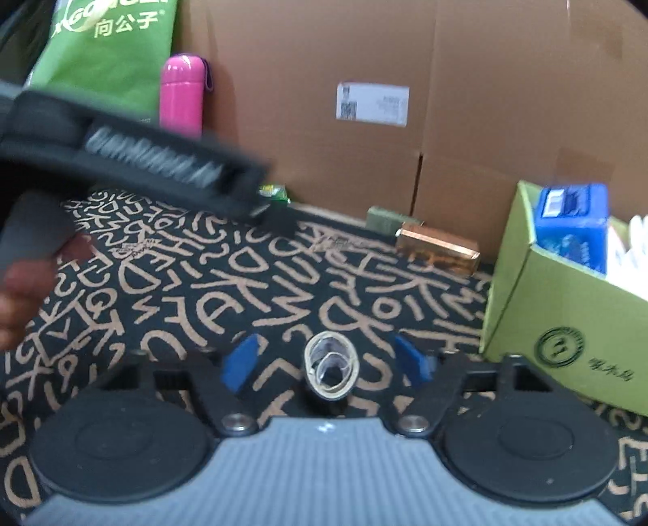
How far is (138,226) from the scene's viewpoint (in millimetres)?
283

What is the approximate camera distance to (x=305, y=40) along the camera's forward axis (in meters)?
0.26

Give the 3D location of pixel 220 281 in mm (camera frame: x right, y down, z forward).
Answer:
(-81, 9, 220)

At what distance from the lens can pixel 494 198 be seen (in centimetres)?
24.8

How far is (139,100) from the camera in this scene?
1.202 ft

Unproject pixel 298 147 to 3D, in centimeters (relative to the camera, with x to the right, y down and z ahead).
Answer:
(-3.4, -14.1, 33.0)

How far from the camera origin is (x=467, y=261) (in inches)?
9.68

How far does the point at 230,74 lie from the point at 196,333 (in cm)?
34.1

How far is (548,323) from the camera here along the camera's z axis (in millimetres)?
130

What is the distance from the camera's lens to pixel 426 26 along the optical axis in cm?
19.8

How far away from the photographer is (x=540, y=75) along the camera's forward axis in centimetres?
17.2

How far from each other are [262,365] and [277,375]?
0.036 ft

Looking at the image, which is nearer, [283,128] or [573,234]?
[573,234]

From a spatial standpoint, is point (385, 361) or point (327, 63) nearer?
point (385, 361)

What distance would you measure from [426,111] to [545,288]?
197 millimetres

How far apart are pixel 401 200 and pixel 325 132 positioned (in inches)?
4.33

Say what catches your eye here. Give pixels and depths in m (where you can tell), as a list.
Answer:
- green bag [105,44]
- copper-brown box [438,244]: 0.253 m
- small clear tape roll [332,364]
- dull green packet [386,220]: 0.303 m

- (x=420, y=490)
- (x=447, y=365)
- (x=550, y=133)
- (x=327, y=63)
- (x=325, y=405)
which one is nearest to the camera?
(x=420, y=490)
